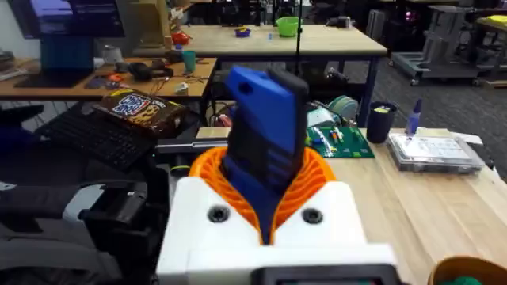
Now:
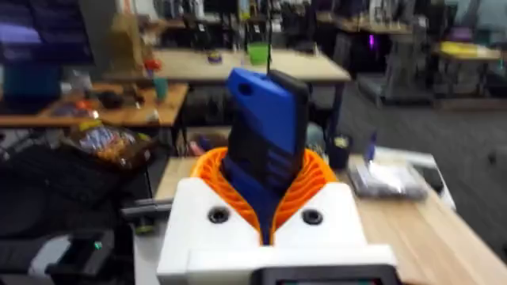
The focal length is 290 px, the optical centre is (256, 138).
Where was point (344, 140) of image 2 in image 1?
[386, 109]
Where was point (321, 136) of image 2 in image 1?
[356, 109]
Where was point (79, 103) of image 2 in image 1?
[111, 76]
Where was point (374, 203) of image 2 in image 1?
[417, 177]
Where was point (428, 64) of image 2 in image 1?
[473, 38]
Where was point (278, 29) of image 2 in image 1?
[308, 3]
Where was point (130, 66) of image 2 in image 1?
[159, 41]
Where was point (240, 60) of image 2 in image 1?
[268, 34]
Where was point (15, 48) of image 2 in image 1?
[50, 21]
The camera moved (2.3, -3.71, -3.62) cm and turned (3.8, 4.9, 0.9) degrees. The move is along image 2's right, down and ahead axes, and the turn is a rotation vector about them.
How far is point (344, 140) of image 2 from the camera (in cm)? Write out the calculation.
In image 1: (386, 109)
Lens distortion: small
Corrected for the turn = (386, 109) rotated by (-3.8, -4.9, -0.9) degrees = (356, 127)
Parallax in y = 127 − 140 = -13 px
Pixels from centre = 127 − 138 = -11 px
Depth = (focal length × move down − pixels from centre × move ahead) / parallax = (290 × (-3.71) − (-11) × (-3.62)) / (-13) = (-1075.9 − 39.82) / (-13) = -1115.72 / (-13) = 85.8 cm
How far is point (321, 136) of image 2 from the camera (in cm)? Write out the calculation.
In image 1: (356, 109)
Lens distortion: small
Corrected for the turn = (356, 109) rotated by (-3.8, -4.9, -0.9) degrees = (328, 127)
Parallax in y = 127 − 136 = -9 px, too small to triangulate
Depth by eye ≈ 117.9 cm
